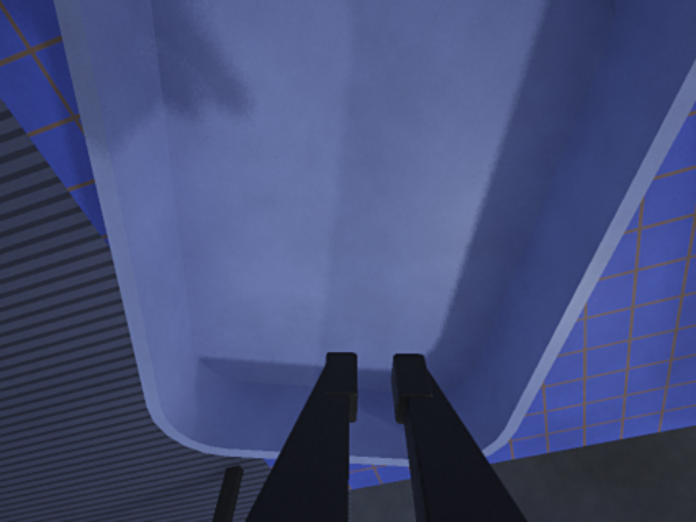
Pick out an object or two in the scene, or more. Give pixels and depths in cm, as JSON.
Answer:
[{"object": "bin", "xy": [366, 193], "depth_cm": 21.4}]

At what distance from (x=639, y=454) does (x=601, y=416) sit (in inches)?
12.43

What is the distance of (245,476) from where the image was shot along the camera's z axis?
1760 mm

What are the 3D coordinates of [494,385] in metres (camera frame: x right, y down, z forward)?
(0.098, 0.084, 0.256)

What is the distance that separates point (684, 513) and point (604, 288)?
43.1cm

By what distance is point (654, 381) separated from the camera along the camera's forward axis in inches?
11.82

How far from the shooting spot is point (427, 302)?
254mm

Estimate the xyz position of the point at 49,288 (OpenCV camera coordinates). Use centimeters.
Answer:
(-95.3, 8.9, 121.3)

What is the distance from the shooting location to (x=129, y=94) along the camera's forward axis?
0.516ft

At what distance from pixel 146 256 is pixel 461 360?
0.723 ft

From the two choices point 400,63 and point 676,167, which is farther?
point 676,167

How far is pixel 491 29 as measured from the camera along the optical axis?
174mm

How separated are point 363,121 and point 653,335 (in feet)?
0.853

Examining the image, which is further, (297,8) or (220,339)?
(220,339)

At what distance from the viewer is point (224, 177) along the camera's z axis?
0.683 ft

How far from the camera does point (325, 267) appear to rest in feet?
0.783

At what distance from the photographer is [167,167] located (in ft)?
0.660

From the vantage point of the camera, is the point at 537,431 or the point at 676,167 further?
the point at 537,431
